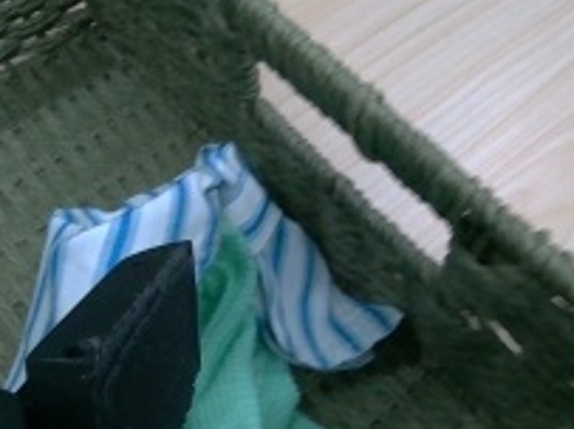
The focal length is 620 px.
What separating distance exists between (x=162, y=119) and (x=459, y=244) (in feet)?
0.60

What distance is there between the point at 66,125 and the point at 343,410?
179 mm

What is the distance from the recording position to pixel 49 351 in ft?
0.23

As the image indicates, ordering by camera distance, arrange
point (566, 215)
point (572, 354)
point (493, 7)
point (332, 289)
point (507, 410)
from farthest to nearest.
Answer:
point (493, 7) > point (566, 215) > point (332, 289) > point (507, 410) > point (572, 354)

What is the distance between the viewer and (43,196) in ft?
0.89

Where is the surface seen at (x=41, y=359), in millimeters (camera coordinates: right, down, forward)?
(-26, 16, 68)

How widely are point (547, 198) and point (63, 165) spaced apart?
211mm

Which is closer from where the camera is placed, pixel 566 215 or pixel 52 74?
pixel 566 215

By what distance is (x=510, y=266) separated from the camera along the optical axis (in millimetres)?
126

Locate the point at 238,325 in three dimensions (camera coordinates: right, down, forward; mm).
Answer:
(-14, 34, 187)

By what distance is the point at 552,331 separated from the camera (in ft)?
0.42

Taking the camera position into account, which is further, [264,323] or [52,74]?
[52,74]

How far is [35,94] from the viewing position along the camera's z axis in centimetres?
30.1

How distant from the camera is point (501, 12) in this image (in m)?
0.32

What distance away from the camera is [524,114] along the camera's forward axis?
0.28 meters

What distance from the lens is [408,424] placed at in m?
0.21

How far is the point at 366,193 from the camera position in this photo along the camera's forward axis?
26.6cm

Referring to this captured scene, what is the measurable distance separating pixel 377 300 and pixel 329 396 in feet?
0.13

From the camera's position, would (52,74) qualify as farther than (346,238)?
Yes

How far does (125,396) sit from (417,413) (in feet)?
0.52

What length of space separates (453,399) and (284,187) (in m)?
0.10

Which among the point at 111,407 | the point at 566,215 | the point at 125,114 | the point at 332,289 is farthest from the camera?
the point at 125,114

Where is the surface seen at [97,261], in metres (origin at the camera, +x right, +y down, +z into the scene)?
(-0.053, 0.013, 0.178)
